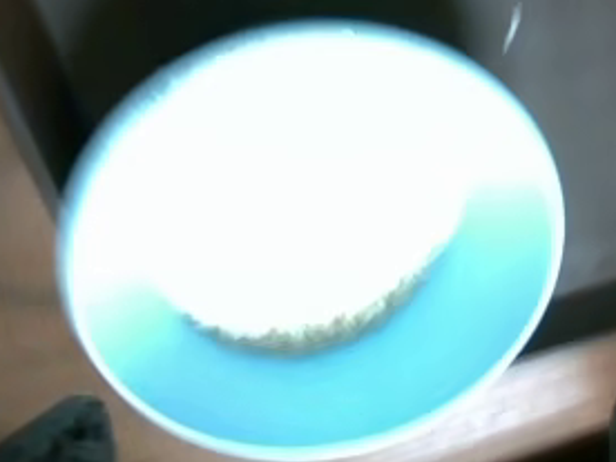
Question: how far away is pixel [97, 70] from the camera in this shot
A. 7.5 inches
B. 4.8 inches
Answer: A.

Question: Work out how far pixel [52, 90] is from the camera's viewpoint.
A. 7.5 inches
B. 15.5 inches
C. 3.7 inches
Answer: A.

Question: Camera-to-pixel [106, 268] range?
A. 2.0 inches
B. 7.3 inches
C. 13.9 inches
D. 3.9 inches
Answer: B.

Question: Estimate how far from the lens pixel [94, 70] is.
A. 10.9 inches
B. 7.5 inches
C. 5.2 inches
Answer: B.

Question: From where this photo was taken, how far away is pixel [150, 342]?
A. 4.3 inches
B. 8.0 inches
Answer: B.

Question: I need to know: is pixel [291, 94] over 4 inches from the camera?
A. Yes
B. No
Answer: A.

